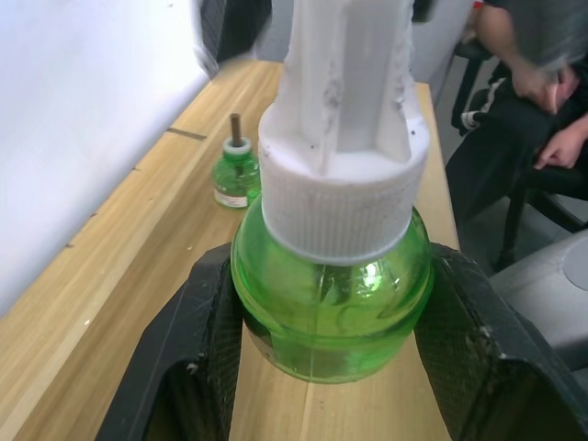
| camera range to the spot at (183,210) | 28.2 cm |
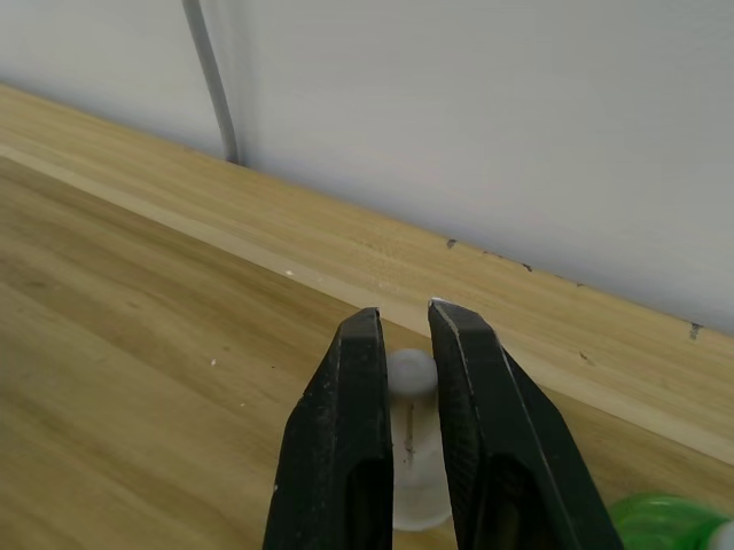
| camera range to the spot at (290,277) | 17.8 cm |
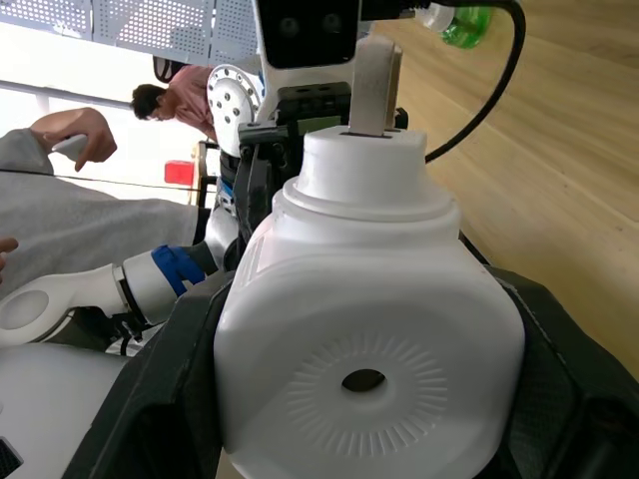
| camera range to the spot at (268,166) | 18.3 cm |
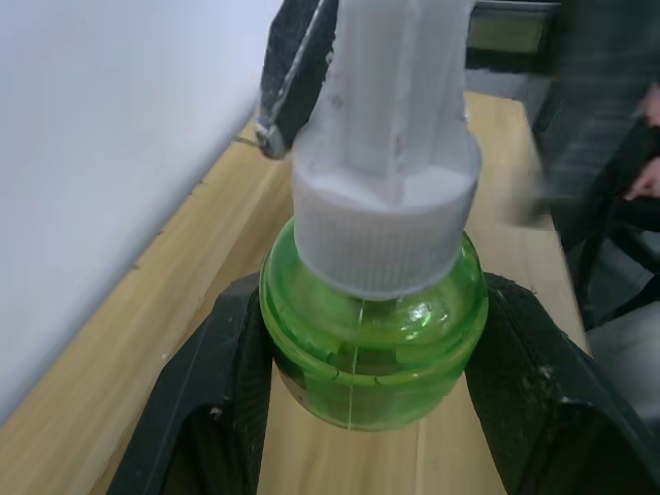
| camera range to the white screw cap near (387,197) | 5.3 cm |
